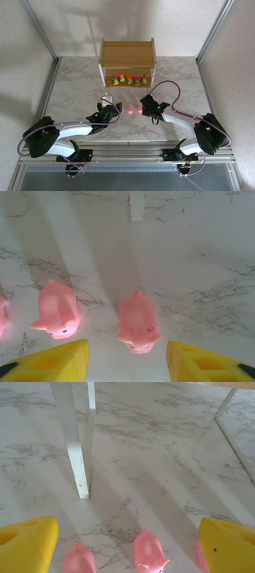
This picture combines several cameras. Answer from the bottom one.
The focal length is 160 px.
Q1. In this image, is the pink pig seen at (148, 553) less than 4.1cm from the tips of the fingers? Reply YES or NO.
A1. NO

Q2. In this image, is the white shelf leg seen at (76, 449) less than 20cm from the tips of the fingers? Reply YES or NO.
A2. YES

